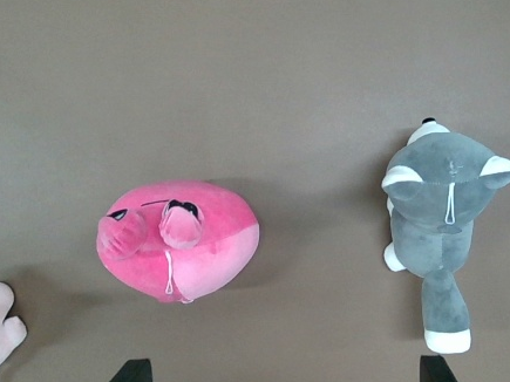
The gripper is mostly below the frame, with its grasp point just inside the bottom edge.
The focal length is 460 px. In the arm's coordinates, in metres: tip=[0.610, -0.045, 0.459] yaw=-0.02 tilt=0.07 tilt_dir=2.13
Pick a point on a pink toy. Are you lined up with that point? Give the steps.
Pink toy: pixel (177, 239)
Where the gripper would land: (319, 224)
Error right in the image ≈ -0.132 m
Error up in the image ≈ 0.006 m (measured in the arm's xy plane; from this camera angle, the point appears below the landing spot)
Image right, in the arm's axes = (cos(yaw), sin(yaw)) = (cos(-0.02), sin(-0.02)) = (1.000, -0.020)
Image up, in the arm's axes = (-sin(yaw), cos(yaw)) = (0.020, 1.000)
Move = error right × image right + error up × image up = -0.132 × (1.000, -0.020) + 0.006 × (0.020, 1.000) = (-0.132, 0.009) m
New position = tip + move = (0.610, -0.045) + (-0.132, 0.009) = (0.478, -0.036) m
Length of the move = √((-0.132)² + 0.009²) = 0.132 m
Lined up (within 0.02 m)? 0.132 ≥ 0.02, so no
